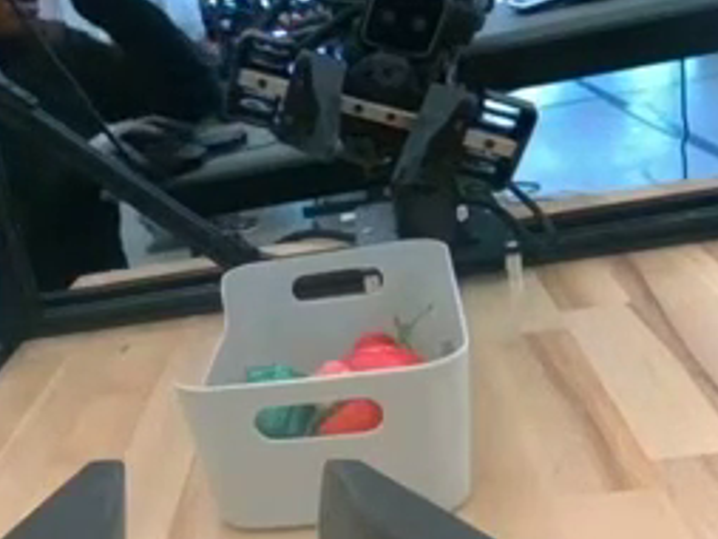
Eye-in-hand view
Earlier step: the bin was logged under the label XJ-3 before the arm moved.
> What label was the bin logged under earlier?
The bin was logged under the label XJ-3.
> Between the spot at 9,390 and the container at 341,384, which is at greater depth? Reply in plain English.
My answer is the spot at 9,390.
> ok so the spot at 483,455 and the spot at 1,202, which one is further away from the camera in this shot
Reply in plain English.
The more distant is the spot at 1,202.
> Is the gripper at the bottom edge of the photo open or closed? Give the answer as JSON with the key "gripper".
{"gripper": "open"}
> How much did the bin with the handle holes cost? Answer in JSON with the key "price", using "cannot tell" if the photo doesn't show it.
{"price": "cannot tell"}
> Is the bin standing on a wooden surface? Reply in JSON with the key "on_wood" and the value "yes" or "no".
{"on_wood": "yes"}
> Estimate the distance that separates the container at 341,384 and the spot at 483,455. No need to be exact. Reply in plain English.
Roughly 12 centimetres.
